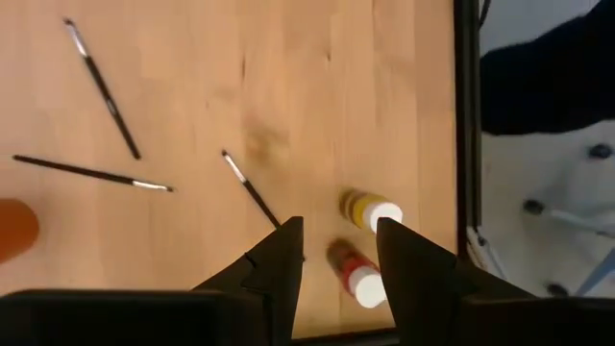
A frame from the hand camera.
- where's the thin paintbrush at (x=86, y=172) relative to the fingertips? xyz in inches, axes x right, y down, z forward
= (-8.7, -0.9, 7.2)
